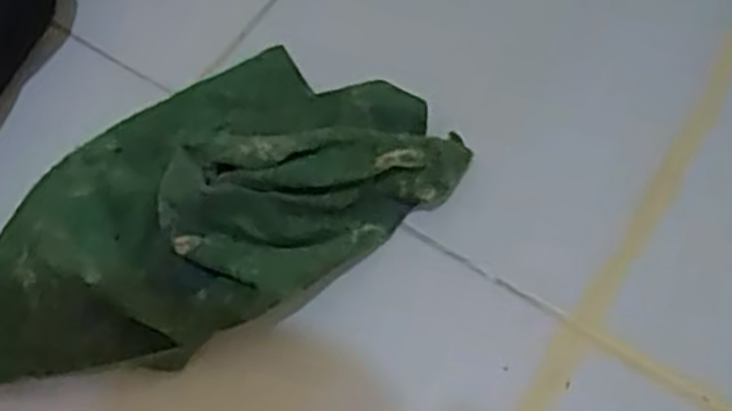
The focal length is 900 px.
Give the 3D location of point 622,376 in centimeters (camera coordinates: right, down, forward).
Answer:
(14.7, 9.8, 51.3)

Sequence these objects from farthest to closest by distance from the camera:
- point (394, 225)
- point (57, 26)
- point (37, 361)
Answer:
point (57, 26) > point (394, 225) > point (37, 361)

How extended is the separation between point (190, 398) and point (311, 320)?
8.1 centimetres

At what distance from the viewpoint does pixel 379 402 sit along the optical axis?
1.660 ft

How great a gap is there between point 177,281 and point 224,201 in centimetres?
5.9

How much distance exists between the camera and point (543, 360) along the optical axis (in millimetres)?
513

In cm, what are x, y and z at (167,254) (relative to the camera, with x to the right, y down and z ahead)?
(-11.5, 2.8, 51.8)

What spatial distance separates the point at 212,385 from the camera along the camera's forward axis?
505 mm

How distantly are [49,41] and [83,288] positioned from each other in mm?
202

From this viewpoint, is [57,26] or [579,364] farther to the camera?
[57,26]

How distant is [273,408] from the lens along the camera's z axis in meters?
0.504

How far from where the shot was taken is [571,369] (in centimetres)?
51.1

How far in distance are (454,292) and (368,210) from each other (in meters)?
0.070

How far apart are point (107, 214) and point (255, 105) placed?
118 mm

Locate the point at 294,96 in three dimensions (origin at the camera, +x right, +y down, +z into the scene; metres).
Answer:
(-0.047, -0.071, 0.585)

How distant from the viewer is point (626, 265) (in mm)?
569

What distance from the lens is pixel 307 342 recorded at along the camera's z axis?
1.699 ft

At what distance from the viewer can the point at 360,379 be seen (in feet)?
1.676

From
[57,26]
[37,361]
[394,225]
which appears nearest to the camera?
[37,361]

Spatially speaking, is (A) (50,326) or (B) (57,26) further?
(B) (57,26)

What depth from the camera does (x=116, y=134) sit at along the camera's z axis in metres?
0.584

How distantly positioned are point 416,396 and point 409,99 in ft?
0.615

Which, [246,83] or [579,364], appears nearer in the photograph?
[579,364]
